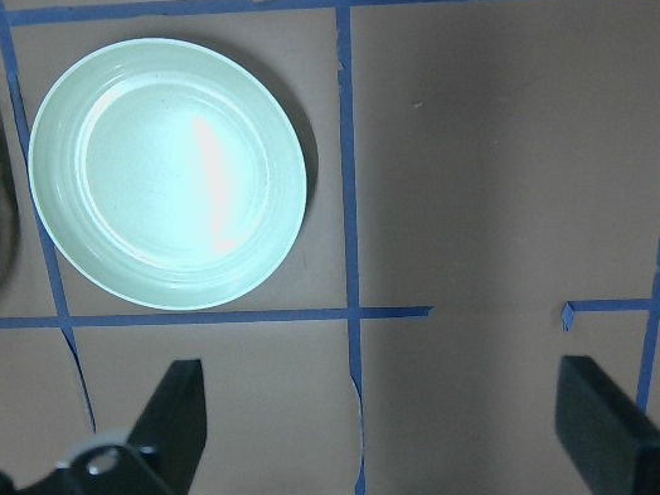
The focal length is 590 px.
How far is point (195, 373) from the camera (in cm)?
13.6
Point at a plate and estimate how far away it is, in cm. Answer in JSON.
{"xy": [166, 166], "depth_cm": 43.4}
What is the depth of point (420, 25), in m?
0.401
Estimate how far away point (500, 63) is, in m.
0.407
